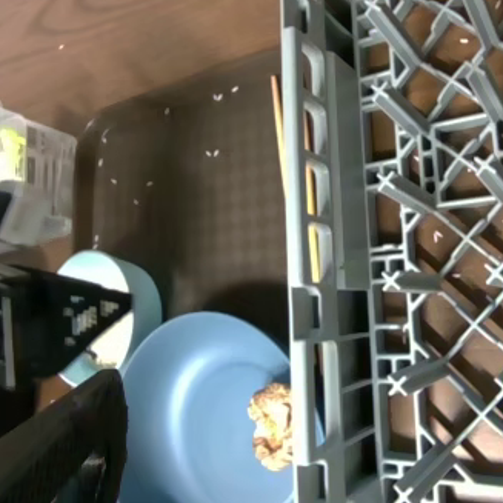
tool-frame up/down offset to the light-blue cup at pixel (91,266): 15 centimeters down
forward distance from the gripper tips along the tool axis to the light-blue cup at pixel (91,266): 32 centimeters
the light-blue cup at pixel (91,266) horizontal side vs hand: left
